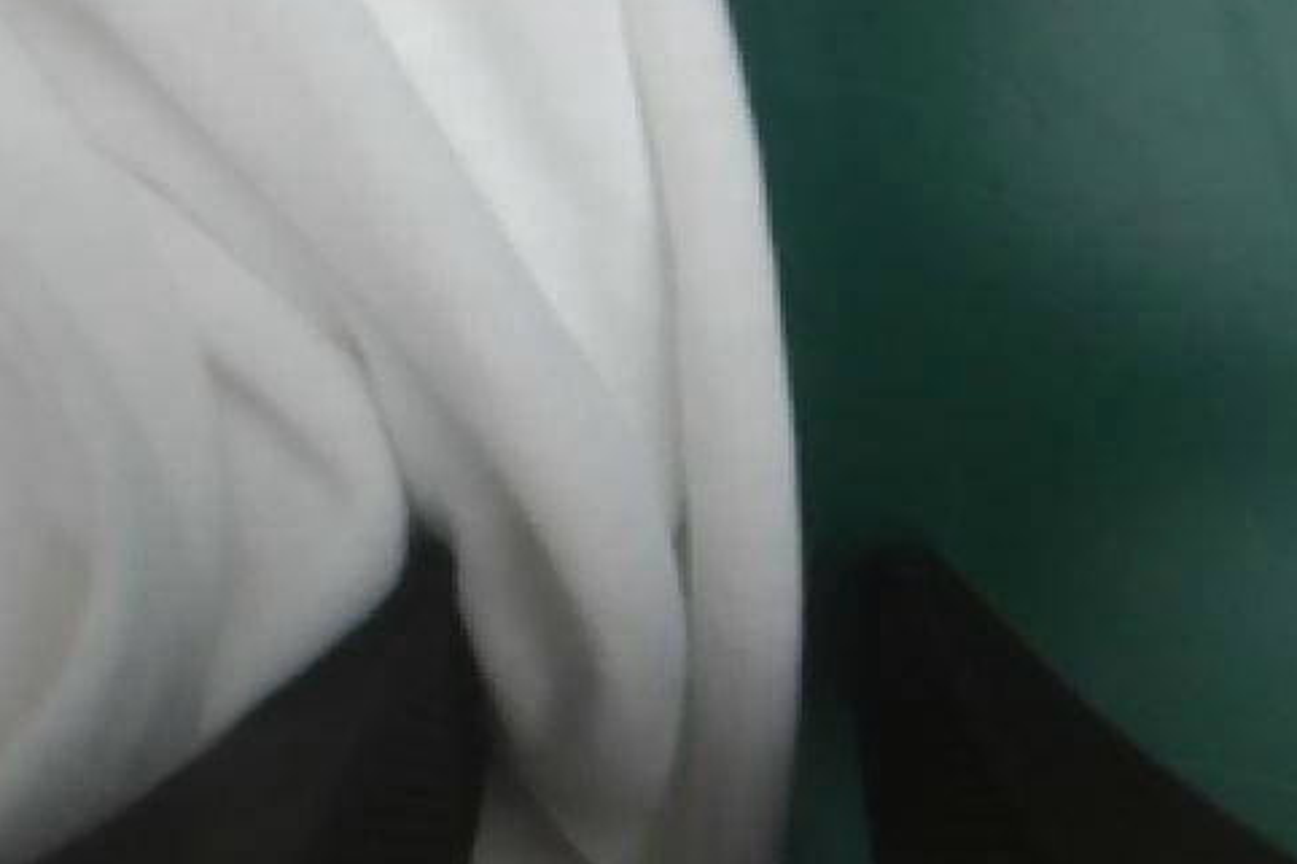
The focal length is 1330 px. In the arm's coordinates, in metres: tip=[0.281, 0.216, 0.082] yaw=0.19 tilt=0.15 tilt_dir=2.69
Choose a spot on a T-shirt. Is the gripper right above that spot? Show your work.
T-shirt: at (211, 248)
Spot straight below the gripper: (676, 642)
Offset right in the image ≈ -0.040 m
Offset up in the image ≈ 0.036 m
Image right, in the arm's axes = (cos(yaw), sin(yaw)) = (cos(0.19), sin(0.19)) = (0.982, 0.189)
Image up, in the arm's axes = (-sin(yaw), cos(yaw)) = (-0.189, 0.982)
Move = offset right * image right + offset up * image up = -0.040 * (0.982, 0.189) + 0.036 * (-0.189, 0.982) = (-0.046, 0.028) m
Goal = tip + move = (0.281, 0.216) + (-0.046, 0.028) = (0.235, 0.244) m
Length of the move = sqrt((-0.046)^2 + 0.028^2) = 0.054 m
Lined up (within 0.02 m)? 0.054 >= 0.02, so no
